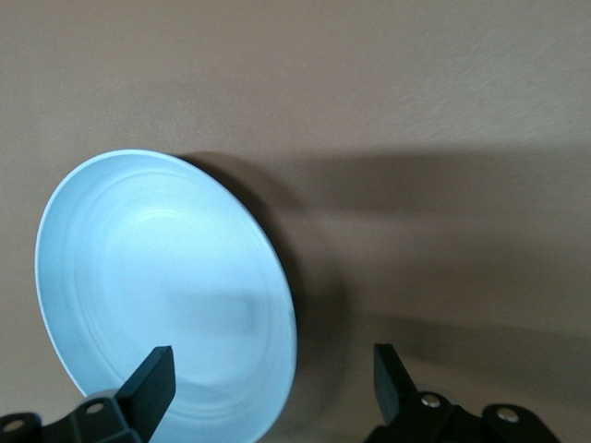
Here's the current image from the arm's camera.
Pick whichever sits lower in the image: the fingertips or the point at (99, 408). The point at (99, 408) is lower in the image.
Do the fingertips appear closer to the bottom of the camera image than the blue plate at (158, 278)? Yep.
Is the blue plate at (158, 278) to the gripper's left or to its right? The blue plate at (158, 278)? left.
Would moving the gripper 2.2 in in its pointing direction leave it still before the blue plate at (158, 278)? Yep
